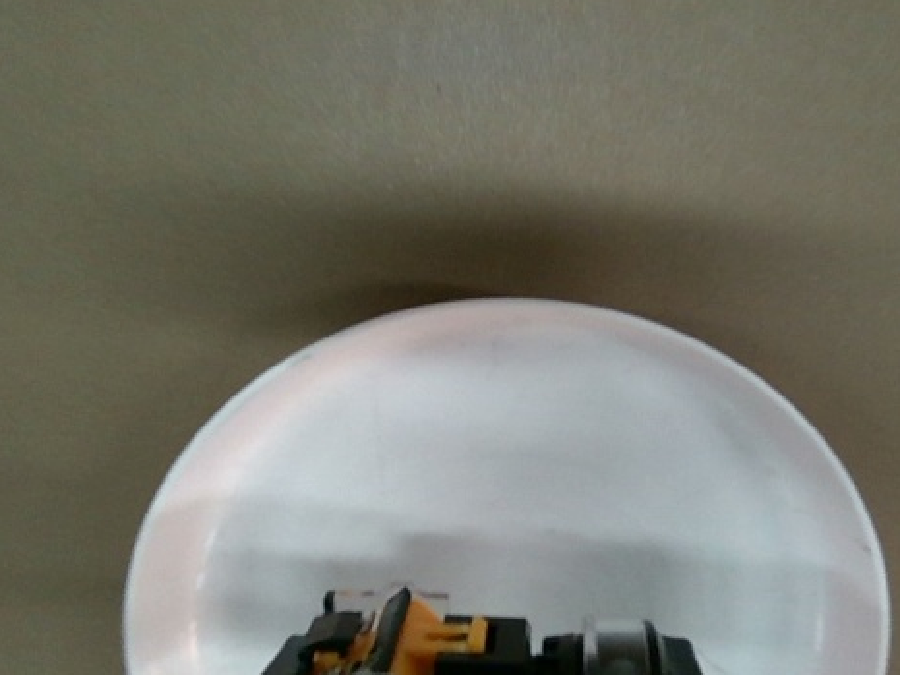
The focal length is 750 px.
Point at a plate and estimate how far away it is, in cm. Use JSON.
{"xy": [548, 463], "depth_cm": 18.5}
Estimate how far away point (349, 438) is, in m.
0.181
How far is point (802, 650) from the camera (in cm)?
19.8
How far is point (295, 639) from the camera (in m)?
0.148
